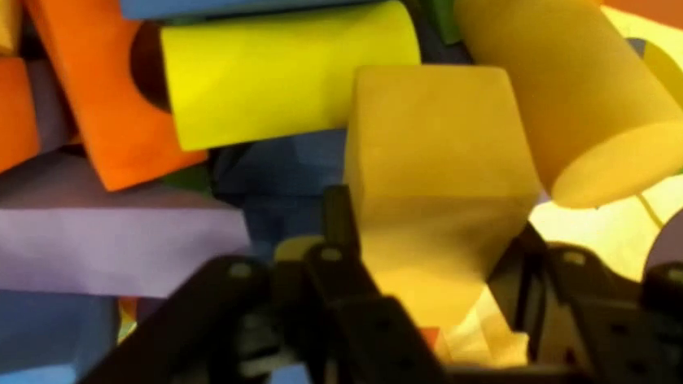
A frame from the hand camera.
| est. distance the spot at (334, 161) to the yellow-tan cube at (441, 138) | 7.1 centimetres |
| measured distance the brighter yellow cylinder at (286, 73) to the spot at (193, 312) | 8.5 centimetres |
| line length the spot at (260, 24) to the spot at (216, 281) | 8.5 centimetres |
